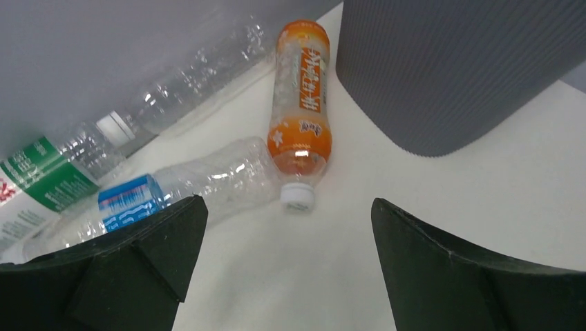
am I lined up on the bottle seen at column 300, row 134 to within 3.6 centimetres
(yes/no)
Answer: No.
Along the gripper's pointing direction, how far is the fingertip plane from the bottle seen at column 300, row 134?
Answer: Around 11.3 centimetres forward.
